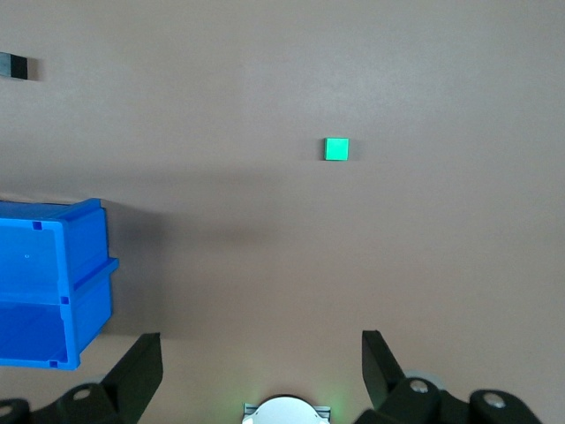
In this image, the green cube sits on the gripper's right.
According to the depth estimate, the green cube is 55.9 centimeters from the camera.
